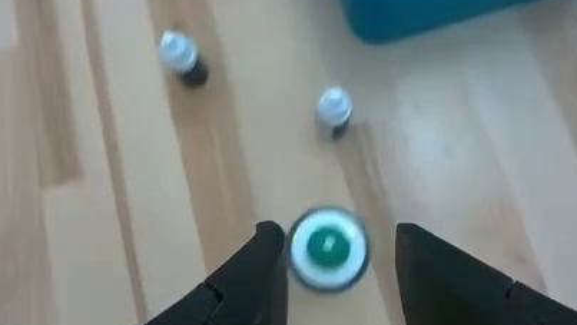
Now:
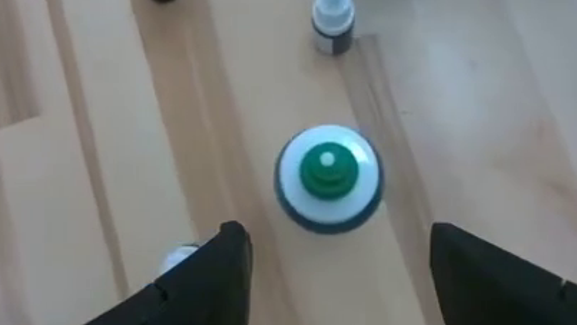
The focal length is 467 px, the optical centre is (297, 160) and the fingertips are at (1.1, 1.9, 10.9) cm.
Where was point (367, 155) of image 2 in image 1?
[357, 235]
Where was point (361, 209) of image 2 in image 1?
[352, 275]
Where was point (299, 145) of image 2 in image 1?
[306, 226]
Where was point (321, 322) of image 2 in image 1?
out of view
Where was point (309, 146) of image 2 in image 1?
[315, 229]
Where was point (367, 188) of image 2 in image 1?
[357, 259]
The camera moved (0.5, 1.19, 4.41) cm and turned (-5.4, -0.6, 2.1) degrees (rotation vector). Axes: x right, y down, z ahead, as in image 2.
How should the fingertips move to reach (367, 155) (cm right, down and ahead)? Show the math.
Same point in image 1: (357, 235)
Lens distortion: small
Corrected for the turn = (357, 235) rotated by (5.4, 0.6, -2.1) degrees = (363, 188)
Disparity in y = 188 - 155 = 33 px
Pixels from centre = 188 - 160 = 28 px
Depth = (focal length * move down - pixels from centre * move ahead) / disparity = (467 * 1.19 - 28 * 4.41) / 33 = (555.73 - 123.48) / 33 = 432.25 / 33 = 13.1 cm
Right of the camera = (x - centre x) * depth / focal length = (367 - 297) * 13.1 / 467 = 2.0 cm
Down from the camera = (y - centre y) * depth / focal length = (155 - 160) * 13.1 / 467 = -0.1 cm
From the fingertips = (right, down, depth) - fingertips = (2.0, -0.1, 13.1) - (1.1, 1.9, 10.9) = (0.9, -2.0, 2.2) cm
If I closed now, would that point be between the fingertips? no
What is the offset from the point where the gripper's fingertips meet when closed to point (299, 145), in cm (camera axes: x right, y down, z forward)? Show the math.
Same point in image 1: (306, 226)
Lens distortion: small
Corrected for the turn = (306, 226) rotated by (5.4, 0.6, -2.1) degrees = (312, 181)
Disparity in y = 181 - 145 = 36 px
Pixels from centre = 181 - 160 = 21 px
Depth = (focal length * move down - pixels from centre * move ahead) / disparity = (467 * 1.19 - 21 * 4.41) / 36 = (555.73 - 92.61) / 36 = 463.12 / 36 = 12.9 cm
Right of the camera = (x - centre x) * depth / focal length = (299 - 297) * 12.9 / 467 = 0.1 cm
Down from the camera = (y - centre y) * depth / focal length = (145 - 160) * 12.9 / 467 = -0.4 cm
From the fingertips = (right, down, depth) - fingertips = (0.1, -0.4, 12.9) - (1.1, 1.9, 10.9) = (-1.0, -2.3, 2.0) cm
If I closed now, would that point be between the fingertips? no
